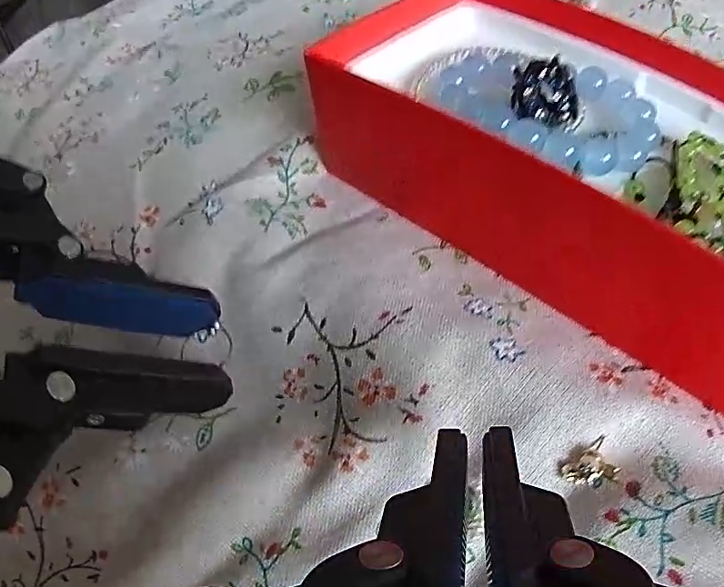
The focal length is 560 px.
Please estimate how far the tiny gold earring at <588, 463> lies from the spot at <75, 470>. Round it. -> 16 cm.
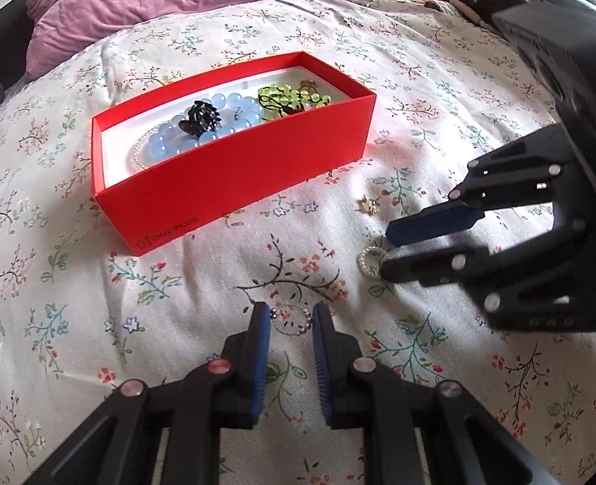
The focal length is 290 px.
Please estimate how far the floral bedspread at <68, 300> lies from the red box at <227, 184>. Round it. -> 12 cm.
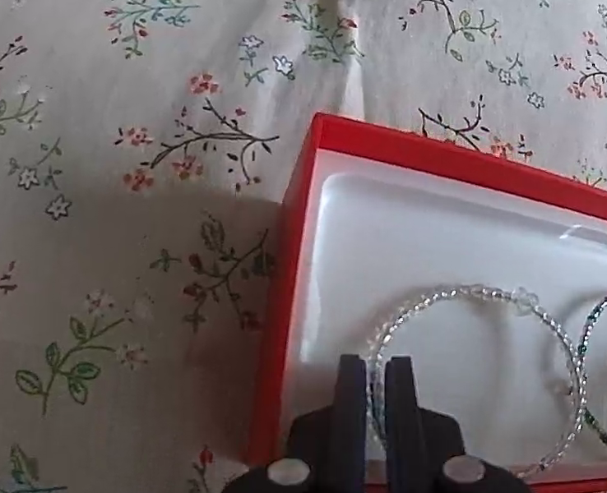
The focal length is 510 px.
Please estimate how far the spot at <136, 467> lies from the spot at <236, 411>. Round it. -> 4 cm.
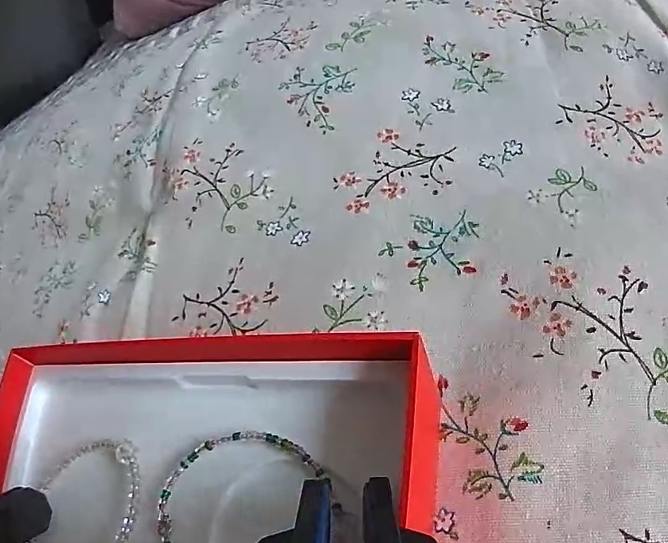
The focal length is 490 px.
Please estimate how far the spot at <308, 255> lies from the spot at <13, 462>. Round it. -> 16 cm.
